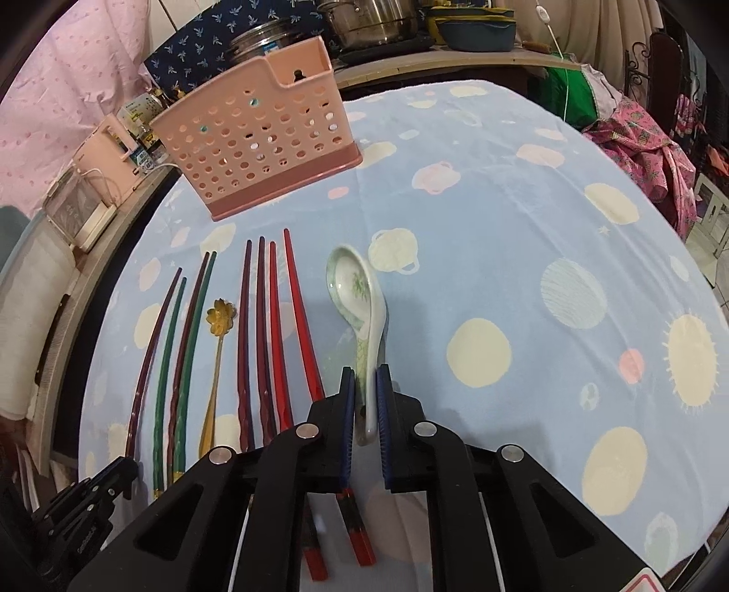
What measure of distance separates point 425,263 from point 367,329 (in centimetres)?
6.0

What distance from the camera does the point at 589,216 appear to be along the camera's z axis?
152 millimetres

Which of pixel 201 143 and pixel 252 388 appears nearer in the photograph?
pixel 252 388

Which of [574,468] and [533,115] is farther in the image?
[533,115]

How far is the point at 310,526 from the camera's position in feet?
0.346

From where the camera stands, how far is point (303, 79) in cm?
18.3

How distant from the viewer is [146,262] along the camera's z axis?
0.295 metres

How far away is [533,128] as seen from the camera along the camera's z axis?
23.2cm

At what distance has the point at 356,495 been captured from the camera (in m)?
0.112

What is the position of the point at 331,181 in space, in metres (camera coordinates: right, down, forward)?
(-0.034, -0.120, 0.252)

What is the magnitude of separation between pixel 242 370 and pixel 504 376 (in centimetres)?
15.0

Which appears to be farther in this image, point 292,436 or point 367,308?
point 367,308

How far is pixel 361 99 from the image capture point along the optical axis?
1.304ft

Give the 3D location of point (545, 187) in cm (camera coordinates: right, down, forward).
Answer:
(14.1, -9.3, 17.6)

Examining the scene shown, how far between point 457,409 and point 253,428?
0.113m

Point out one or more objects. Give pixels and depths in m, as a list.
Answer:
- white ceramic spoon (356, 291): 0.155 m

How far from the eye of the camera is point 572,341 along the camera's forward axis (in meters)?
0.119

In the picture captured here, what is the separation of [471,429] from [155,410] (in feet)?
0.747
